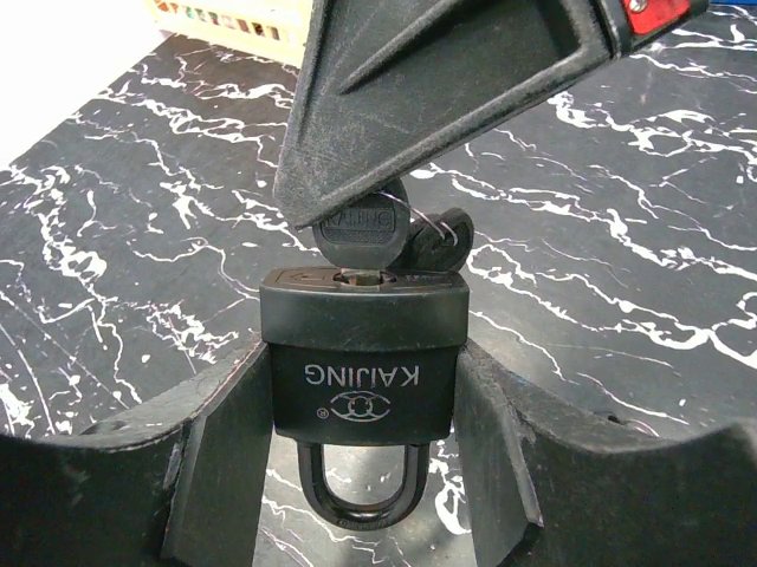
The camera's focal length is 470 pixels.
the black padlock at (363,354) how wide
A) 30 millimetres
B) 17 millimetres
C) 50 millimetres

C)

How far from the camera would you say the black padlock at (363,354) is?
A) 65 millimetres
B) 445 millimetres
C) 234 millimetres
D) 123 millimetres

D)

